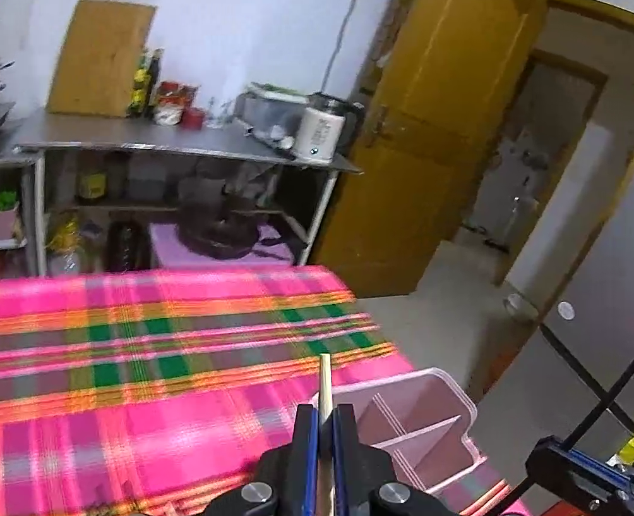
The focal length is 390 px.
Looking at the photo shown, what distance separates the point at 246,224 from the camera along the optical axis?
147.7 centimetres

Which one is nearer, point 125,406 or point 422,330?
point 125,406

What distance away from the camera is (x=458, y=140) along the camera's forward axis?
176.3cm

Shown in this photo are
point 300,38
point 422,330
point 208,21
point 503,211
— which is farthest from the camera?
point 503,211

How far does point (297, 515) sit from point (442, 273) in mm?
2889

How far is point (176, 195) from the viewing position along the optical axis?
4.910 ft

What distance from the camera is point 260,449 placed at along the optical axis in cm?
36.3

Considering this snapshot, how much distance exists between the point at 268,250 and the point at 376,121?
666 millimetres

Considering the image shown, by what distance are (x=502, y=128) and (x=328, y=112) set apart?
2.677 metres

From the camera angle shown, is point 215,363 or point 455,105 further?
point 455,105

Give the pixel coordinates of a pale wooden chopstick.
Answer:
(324,392)

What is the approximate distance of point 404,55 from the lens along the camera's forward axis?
1354mm

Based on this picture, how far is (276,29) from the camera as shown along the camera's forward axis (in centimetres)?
142.2

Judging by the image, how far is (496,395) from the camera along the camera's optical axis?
1.205m

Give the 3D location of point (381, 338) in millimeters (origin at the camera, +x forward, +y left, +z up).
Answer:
(604, -102, -127)

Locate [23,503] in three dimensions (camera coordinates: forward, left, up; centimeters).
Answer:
(21.5, 26.4, -20.0)

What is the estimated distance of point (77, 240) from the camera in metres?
1.306

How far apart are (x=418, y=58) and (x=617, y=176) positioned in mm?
1878
